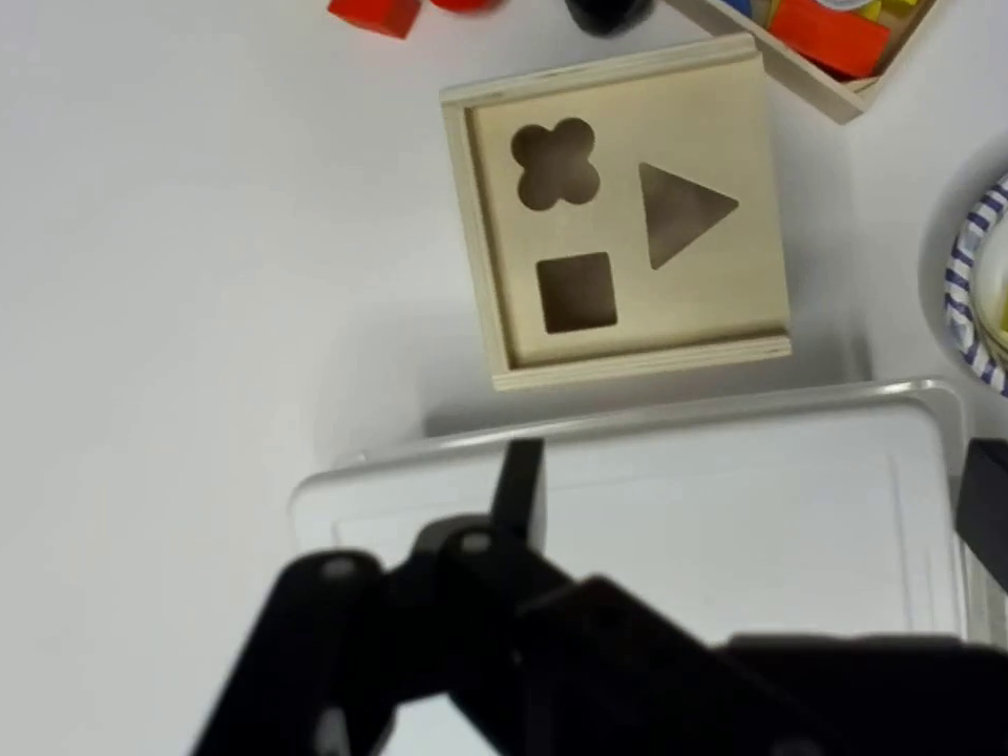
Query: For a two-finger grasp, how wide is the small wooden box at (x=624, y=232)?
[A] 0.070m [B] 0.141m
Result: [B]
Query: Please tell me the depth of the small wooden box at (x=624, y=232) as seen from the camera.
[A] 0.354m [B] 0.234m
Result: [A]
